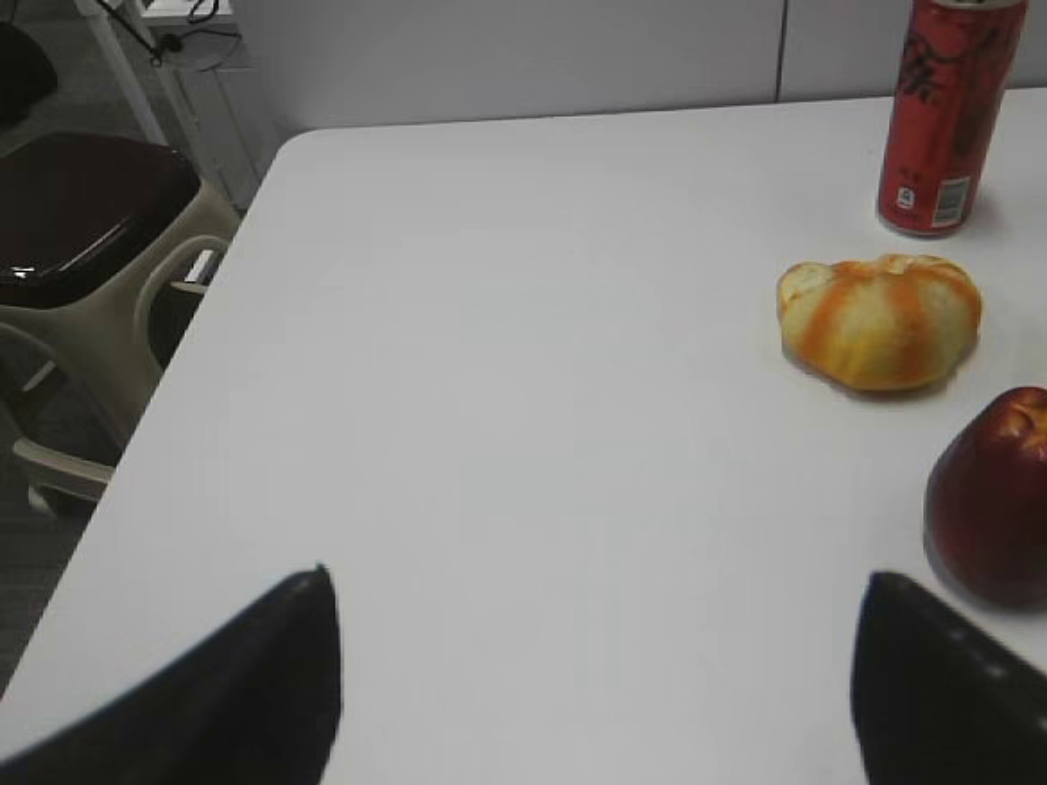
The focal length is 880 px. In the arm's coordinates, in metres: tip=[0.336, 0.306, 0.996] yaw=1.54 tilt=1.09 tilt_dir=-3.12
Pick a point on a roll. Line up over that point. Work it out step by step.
Roll: pixel (882, 321)
Going straight down, the gripper lands: below the picture
Offset right in the picture ~ 0.124 m
Offset up in the picture ~ 0.255 m
Picture right, in the arm's axes = (cos(yaw), sin(yaw)) = (cos(1.54), sin(1.54)) = (0.031, 1.000)
Picture up, in the arm's axes = (-sin(yaw), cos(yaw)) = (-1.000, 0.031)
Move = offset right * picture right + offset up * picture up = 0.124 * (0.031, 1.000) + 0.255 * (-1.000, 0.031) = (-0.251, 0.132) m
New position = tip + move = (0.336, 0.306) + (-0.251, 0.132) = (0.085, 0.438) m
Distance to move = sqrt((-0.251)**2 + 0.132**2) = 0.284 m
Lined up before the move (within 0.02 m)? 0.284 >= 0.02, so no
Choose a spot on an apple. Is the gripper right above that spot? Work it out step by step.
Apple: pixel (1019, 497)
Going straight down, the gripper lands: below the picture
Offset right in the picture ~ 0.144 m
Offset up in the picture ~ 0.137 m
Picture right, in the arm's axes = (cos(yaw), sin(yaw)) = (cos(1.54), sin(1.54)) = (0.031, 1.000)
Picture up, in the arm's axes = (-sin(yaw), cos(yaw)) = (-1.000, 0.031)
Move = offset right * picture right + offset up * picture up = 0.144 * (0.031, 1.000) + 0.137 * (-1.000, 0.031) = (-0.133, 0.148) m
New position = tip + move = (0.336, 0.306) + (-0.133, 0.148) = (0.203, 0.454) m
Distance to move = sqrt((-0.133)**2 + 0.148**2) = 0.199 m
Lined up (within 0.02 m)? 0.199 >= 0.02, so no
